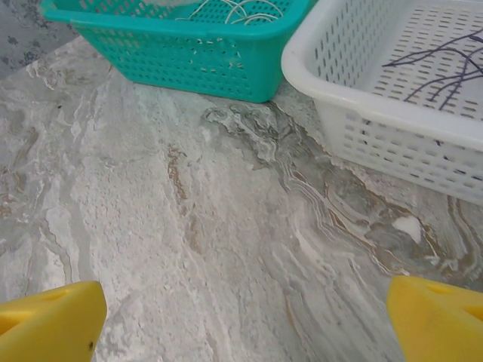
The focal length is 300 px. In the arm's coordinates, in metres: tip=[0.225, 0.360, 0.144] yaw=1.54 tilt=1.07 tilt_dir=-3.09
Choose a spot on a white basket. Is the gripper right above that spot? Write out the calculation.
White basket: pixel (418, 143)
Going straight down, the gripper lands at: (274, 344)
Error right in the image ~ 0.100 m
Error up in the image ~ 0.096 m
Image right, in the arm's axes = (cos(yaw), sin(yaw)) = (cos(1.54), sin(1.54)) = (0.031, 1.000)
Image up, in the arm's axes = (-sin(yaw), cos(yaw)) = (-1.000, 0.031)
Move = error right * image right + error up * image up = 0.100 * (0.031, 1.000) + 0.096 * (-1.000, 0.031) = (-0.093, 0.103) m
Goal = tip + move = (0.225, 0.360) + (-0.093, 0.103) = (0.132, 0.463) m
Distance to move = sqrt((-0.093)**2 + 0.103**2) = 0.139 m
Lined up (within 0.02 m)? 0.139 >= 0.02, so no
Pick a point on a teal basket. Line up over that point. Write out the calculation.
Teal basket: pixel (207, 56)
Going straight down, the gripper lands at: (274, 344)
Error right in the image ~ -0.038 m
Error up in the image ~ 0.216 m
Image right, in the arm's axes = (cos(yaw), sin(yaw)) = (cos(1.54), sin(1.54)) = (0.031, 1.000)
Image up, in the arm's axes = (-sin(yaw), cos(yaw)) = (-1.000, 0.031)
Move = error right * image right + error up * image up = -0.038 * (0.031, 1.000) + 0.216 * (-1.000, 0.031) = (-0.217, -0.031) m
Goal = tip + move = (0.225, 0.360) + (-0.217, -0.031) = (0.008, 0.329) m
Distance to move = sqrt((-0.217)**2 + (-0.031)**2) = 0.219 m
Already lined up (within 0.02 m)? 0.219 >= 0.02, so no
